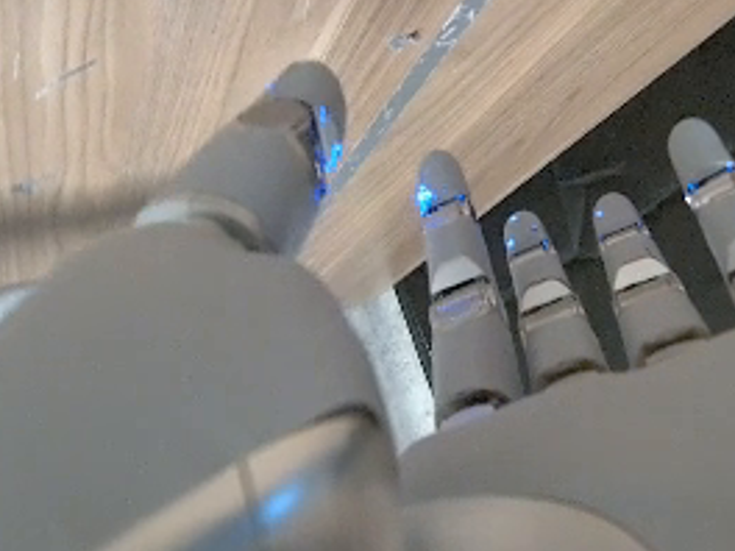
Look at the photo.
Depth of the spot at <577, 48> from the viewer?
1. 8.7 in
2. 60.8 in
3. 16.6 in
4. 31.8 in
3
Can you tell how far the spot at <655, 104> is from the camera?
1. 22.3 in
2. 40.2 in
1
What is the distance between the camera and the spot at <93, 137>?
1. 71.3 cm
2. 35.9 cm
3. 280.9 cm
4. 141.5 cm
2
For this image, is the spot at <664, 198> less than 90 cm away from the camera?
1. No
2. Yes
2
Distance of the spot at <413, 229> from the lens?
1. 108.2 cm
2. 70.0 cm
2
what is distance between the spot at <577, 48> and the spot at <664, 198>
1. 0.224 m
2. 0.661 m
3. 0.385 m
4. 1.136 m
1
